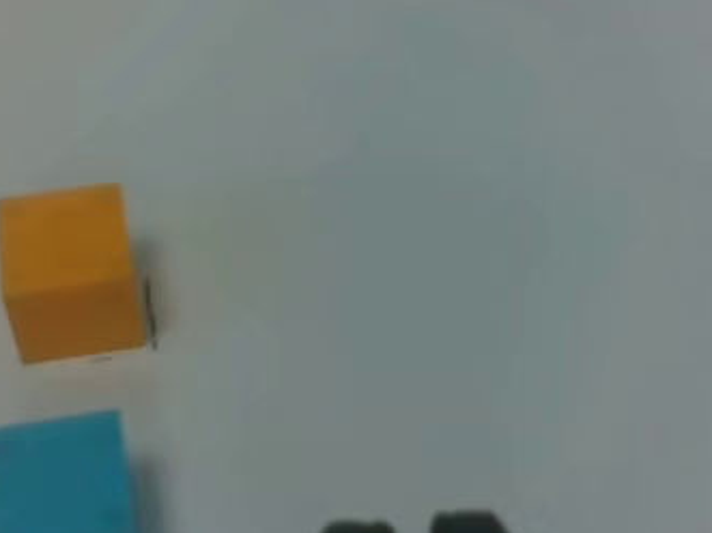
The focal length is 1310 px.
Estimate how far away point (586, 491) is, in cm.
41.6
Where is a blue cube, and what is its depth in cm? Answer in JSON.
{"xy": [59, 525], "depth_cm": 35.9}
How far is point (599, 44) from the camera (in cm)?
55.3
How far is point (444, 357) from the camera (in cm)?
44.7
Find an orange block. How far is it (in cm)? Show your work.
Position in the image: (67, 284)
Endpoints: (52, 192), (81, 355)
Apparent span = √((81 − 52)² + (355 − 192)²) = 166 px
Real span ≈ 5.5 cm
Depth = focal length × real span / apparent span = 1310 × 5.5 / 166 = 43.4 cm
